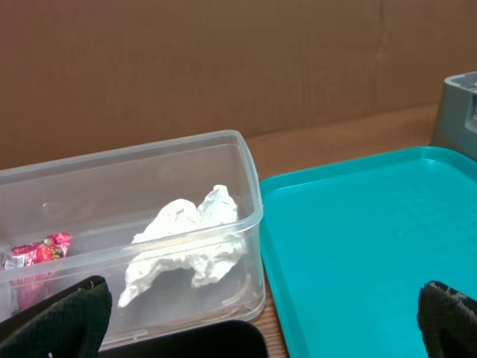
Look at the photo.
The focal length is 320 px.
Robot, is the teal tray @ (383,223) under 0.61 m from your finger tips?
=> yes
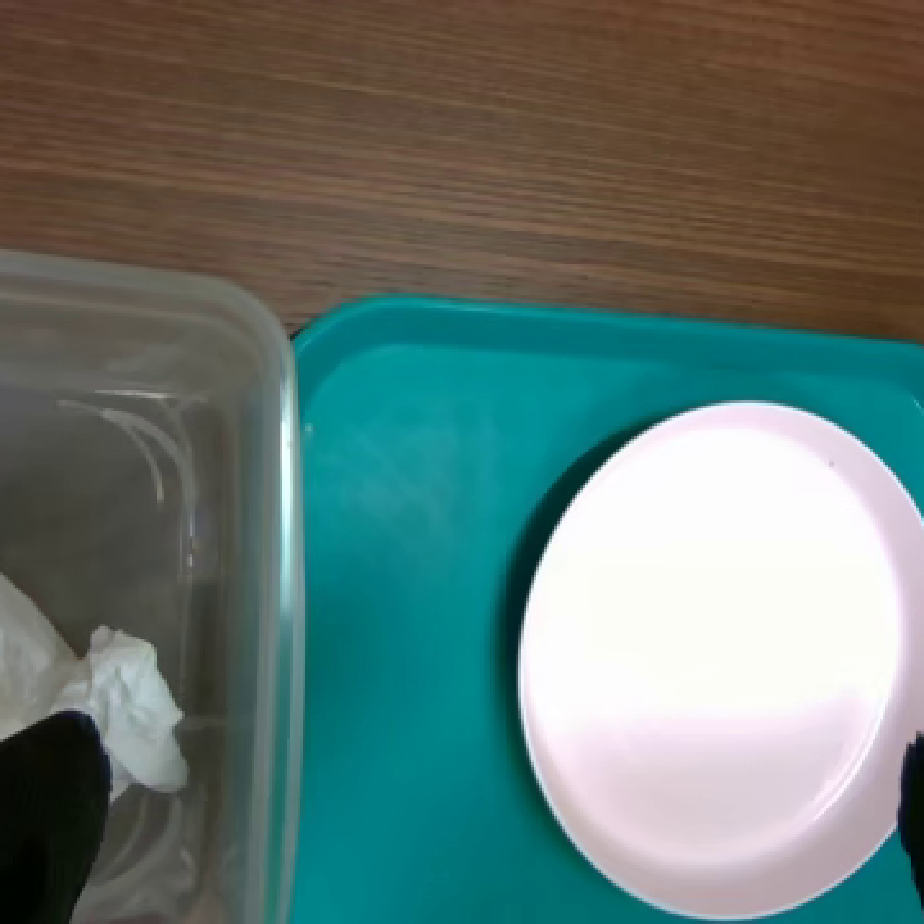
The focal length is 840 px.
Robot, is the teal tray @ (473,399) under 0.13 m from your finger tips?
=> no
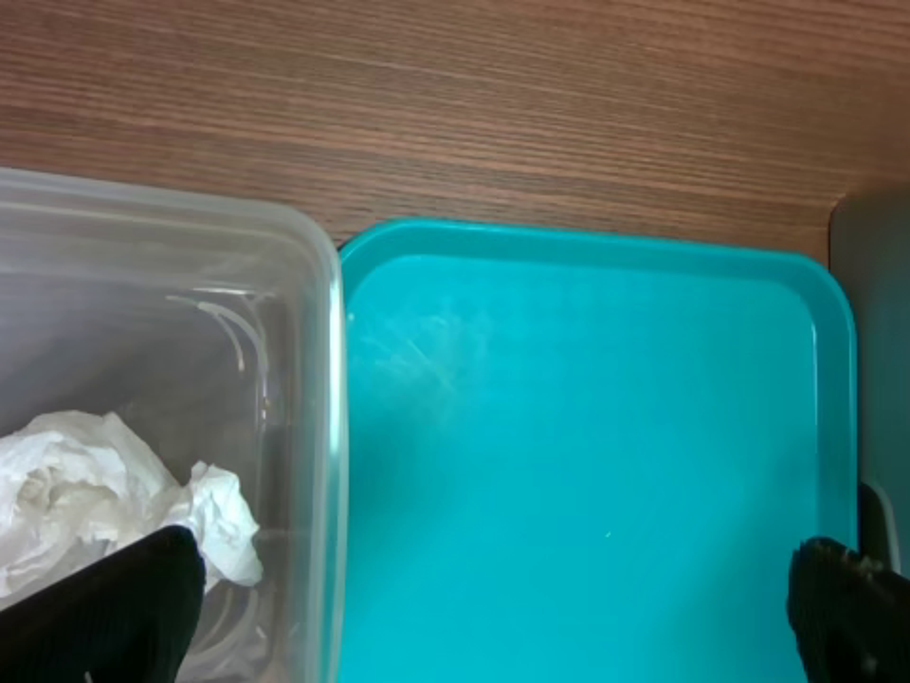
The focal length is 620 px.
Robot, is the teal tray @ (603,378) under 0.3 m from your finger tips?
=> yes
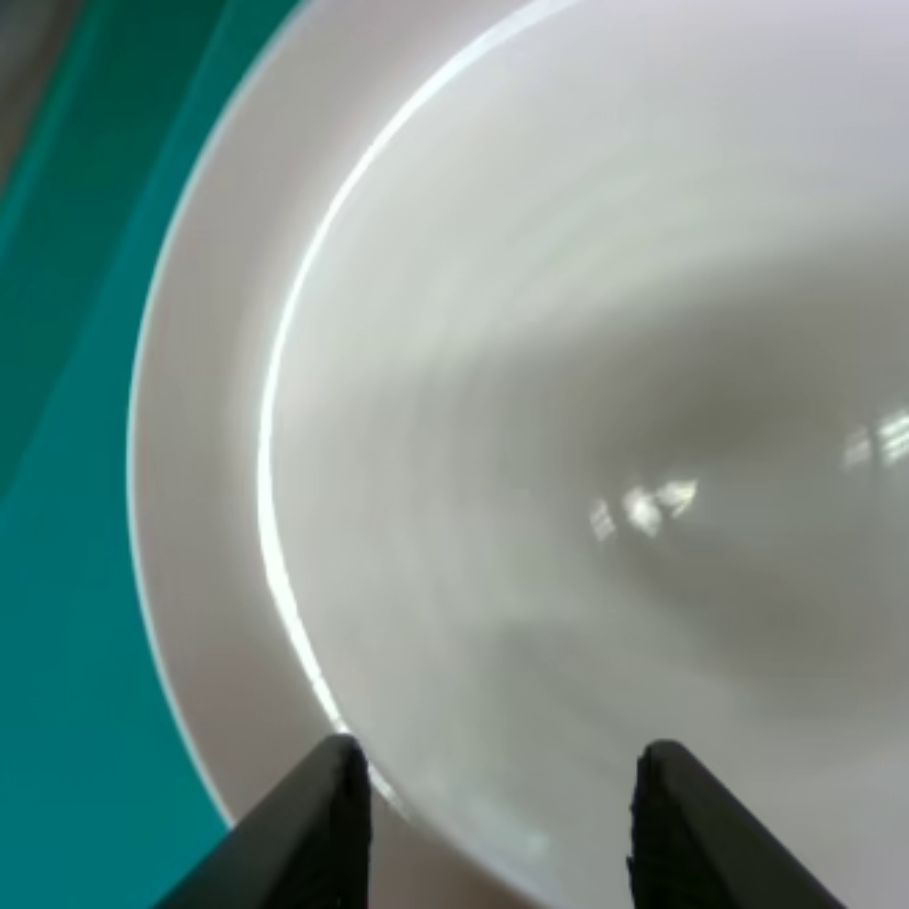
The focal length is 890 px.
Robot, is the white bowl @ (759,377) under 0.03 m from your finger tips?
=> no
